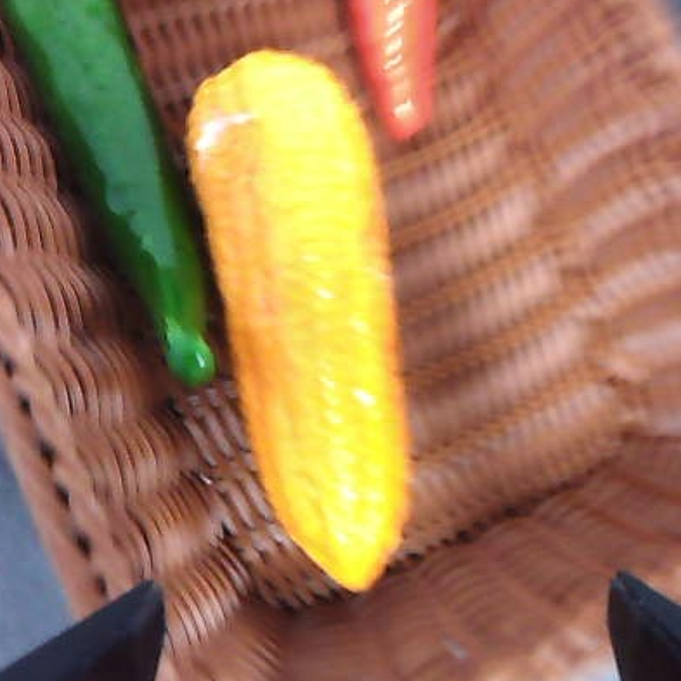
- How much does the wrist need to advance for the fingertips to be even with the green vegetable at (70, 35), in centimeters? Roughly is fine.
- 13 cm
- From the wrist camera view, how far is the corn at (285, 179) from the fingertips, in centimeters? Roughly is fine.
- 11 cm
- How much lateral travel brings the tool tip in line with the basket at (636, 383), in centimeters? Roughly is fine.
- Right by 8 cm
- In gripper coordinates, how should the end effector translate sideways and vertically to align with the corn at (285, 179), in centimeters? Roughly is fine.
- Left by 3 cm / up by 6 cm
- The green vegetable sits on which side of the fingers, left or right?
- Left
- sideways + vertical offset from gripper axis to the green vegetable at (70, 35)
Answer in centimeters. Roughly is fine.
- Left by 9 cm / up by 9 cm
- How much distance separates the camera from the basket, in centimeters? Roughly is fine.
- 24 cm
